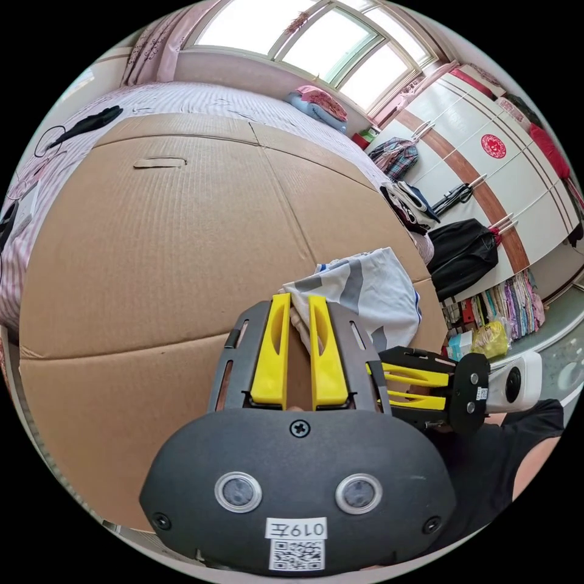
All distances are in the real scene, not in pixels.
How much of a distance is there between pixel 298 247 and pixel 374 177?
1352 mm

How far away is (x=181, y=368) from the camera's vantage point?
162mm

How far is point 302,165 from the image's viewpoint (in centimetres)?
49.8

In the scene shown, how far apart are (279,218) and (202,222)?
6.00 inches

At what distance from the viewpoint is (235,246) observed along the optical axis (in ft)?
0.837

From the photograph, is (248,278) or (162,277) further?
(248,278)

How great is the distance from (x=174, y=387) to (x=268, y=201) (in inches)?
14.39

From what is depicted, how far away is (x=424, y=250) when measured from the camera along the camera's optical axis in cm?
104.9

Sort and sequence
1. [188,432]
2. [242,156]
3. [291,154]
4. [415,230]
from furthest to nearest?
1. [415,230]
2. [291,154]
3. [242,156]
4. [188,432]

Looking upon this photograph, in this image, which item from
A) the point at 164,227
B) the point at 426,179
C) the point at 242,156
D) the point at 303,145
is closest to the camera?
the point at 164,227

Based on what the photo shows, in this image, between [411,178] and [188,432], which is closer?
[188,432]

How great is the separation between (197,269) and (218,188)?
0.641 feet

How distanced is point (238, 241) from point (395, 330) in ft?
1.232

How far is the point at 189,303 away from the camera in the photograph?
19.3 cm

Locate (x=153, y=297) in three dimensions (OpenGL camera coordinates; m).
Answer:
(-0.176, 0.000, -0.171)

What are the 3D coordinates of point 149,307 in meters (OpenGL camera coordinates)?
(-0.178, -0.012, -0.165)

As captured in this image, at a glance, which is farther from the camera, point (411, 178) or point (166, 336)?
point (411, 178)

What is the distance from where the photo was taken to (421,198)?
0.909 m

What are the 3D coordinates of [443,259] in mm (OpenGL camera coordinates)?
(1823, 468, -1597)

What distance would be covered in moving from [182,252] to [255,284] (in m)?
0.119

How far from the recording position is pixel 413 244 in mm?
781

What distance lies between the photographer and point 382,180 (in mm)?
1222

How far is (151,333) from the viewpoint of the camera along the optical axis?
0.515 ft
